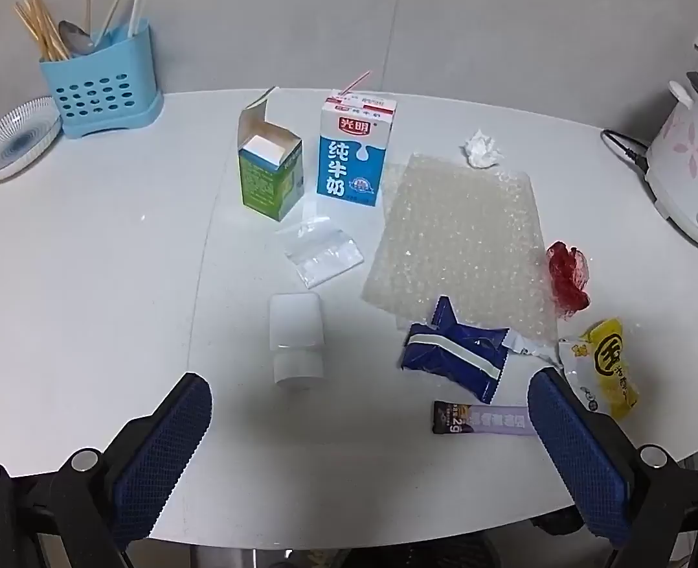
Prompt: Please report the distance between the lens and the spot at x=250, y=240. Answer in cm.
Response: 37cm

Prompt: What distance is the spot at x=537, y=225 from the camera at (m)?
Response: 0.42m

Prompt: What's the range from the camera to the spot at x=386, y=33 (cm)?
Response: 45cm

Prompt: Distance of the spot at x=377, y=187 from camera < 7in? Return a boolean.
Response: false

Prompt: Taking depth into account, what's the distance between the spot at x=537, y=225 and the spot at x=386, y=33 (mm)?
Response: 314mm

